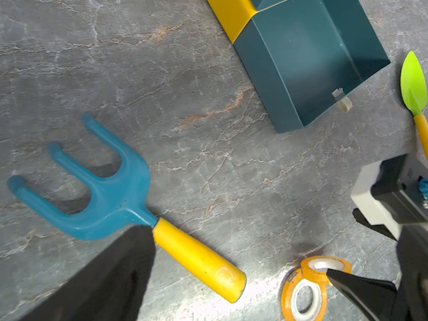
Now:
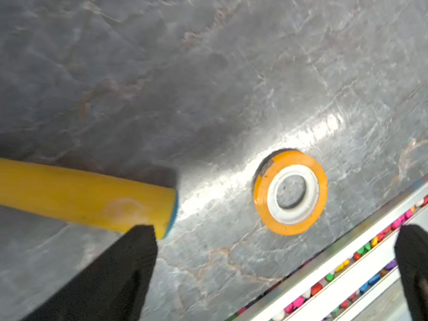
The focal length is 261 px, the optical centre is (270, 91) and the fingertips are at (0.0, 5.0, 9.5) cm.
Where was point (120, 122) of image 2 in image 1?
[223, 221]
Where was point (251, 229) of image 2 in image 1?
[273, 320]
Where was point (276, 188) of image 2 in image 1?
[296, 293]
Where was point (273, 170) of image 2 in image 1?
[297, 279]
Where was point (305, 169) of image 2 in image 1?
[314, 284]
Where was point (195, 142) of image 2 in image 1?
[255, 244]
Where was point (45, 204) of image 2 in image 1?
[189, 259]
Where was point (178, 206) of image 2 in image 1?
[246, 284]
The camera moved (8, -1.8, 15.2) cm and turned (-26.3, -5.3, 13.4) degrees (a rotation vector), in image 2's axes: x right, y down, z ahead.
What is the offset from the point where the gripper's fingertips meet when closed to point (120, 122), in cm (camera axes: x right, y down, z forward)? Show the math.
In image 1: (223, 221)
Lens distortion: small
Without the rotation = (223, 221) rotated by (26.3, 5.3, -13.4) degrees = (266, 96)
Shift in x = 266 - 120 = 146 px
Pixels from centre = 266 - 270 = -4 px
Depth = (focal length · move right - pixels from centre · move ahead) / shift = (261 · 8 - (-4) · 15.2) / 146 = (2088 - (-60.8)) / 146 = 2148.8 / 146 = 14.7 cm
Right of the camera ≈ -8.5 cm
Down from the camera ≈ 1.6 cm
From the fingertips = (right, down, depth) - fingertips = (-8.5, 1.6, 14.7) - (0.0, 5.0, 9.5) = (-8.5, -3.4, 5.2) cm
Is that point where the fingertips would close? no
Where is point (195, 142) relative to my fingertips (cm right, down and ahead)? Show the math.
In image 1: (255, 244)
Lens distortion: small
Without the rotation = (255, 244) rotated by (26.3, 5.3, -13.4) degrees = (298, 108)
Shift in x = 298 - 195 = 103 px
Pixels from centre = 298 - 270 = 28 px
Depth = (focal length · move right - pixels from centre · move ahead) / shift = (261 · 8 - 28 · 15.2) / 103 = (2088 - 425.6) / 103 = 1662.4 / 103 = 16.1 cm
Right of the camera ≈ -4.7 cm
Down from the camera ≈ 2.9 cm
From the fingertips = (right, down, depth) - fingertips = (-4.7, 2.9, 16.1) - (0.0, 5.0, 9.5) = (-4.7, -2.1, 6.6) cm
Is that point where the fingertips would close? no
